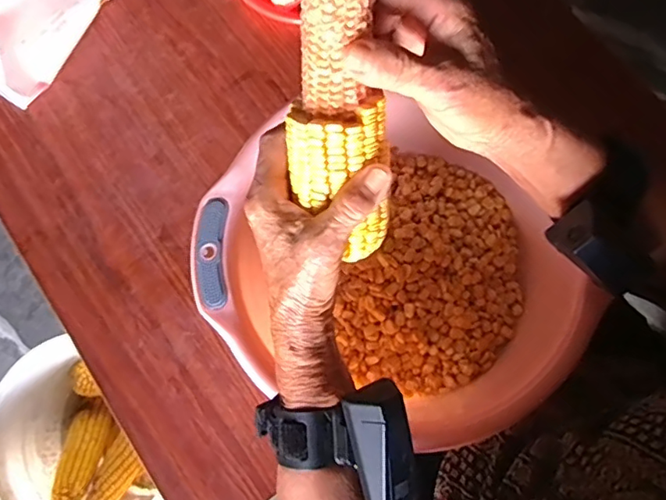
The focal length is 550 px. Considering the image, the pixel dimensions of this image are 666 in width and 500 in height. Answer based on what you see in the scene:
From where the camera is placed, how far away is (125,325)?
51.1 centimetres

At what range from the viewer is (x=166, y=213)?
54.1 centimetres

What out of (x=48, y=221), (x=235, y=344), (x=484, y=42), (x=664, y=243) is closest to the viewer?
(x=484, y=42)

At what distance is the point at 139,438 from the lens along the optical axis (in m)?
0.480

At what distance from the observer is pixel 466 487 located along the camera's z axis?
1.335 ft

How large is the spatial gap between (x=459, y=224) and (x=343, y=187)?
214 millimetres

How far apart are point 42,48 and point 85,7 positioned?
0.060m

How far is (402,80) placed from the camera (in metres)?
0.275

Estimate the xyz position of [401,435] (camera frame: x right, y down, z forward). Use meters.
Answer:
(0.039, 0.105, 0.310)

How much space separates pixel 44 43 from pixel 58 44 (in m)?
0.013

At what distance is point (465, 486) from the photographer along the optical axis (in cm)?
40.7

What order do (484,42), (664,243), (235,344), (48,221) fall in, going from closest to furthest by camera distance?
1. (484,42)
2. (664,243)
3. (235,344)
4. (48,221)

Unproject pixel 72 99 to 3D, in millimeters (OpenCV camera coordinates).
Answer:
(-272, -157, 579)

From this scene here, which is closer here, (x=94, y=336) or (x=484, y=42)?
(x=484, y=42)

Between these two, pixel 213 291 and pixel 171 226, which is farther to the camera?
pixel 171 226

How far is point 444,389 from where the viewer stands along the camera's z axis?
450mm

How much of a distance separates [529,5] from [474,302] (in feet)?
1.085

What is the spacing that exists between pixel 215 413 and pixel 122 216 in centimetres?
21.2

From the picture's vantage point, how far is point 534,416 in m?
0.409

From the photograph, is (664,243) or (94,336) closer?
(664,243)

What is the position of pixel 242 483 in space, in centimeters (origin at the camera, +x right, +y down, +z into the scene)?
(-7.7, 19.8, 46.7)

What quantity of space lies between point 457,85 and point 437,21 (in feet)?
0.119

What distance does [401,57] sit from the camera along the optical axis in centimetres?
27.0
